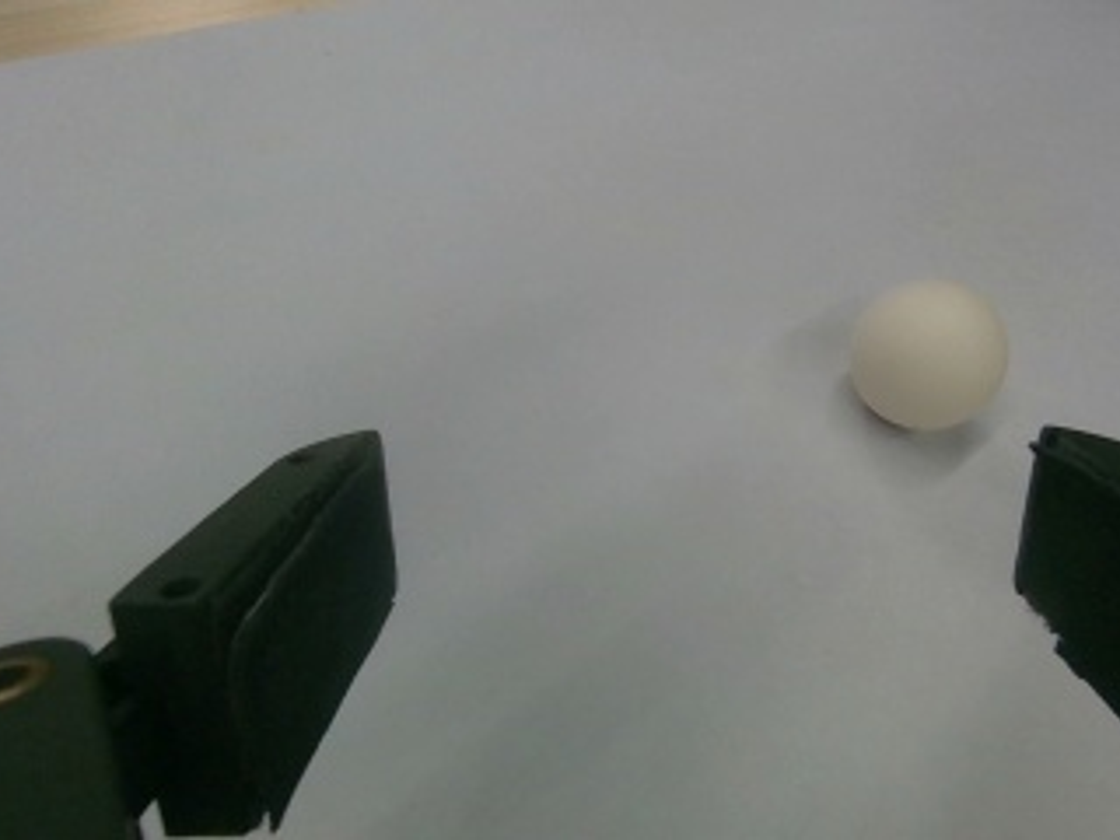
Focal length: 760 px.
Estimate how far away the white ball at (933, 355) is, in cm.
18.3
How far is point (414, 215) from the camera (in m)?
0.243
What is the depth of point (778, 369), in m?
0.222
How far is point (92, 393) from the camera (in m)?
0.189
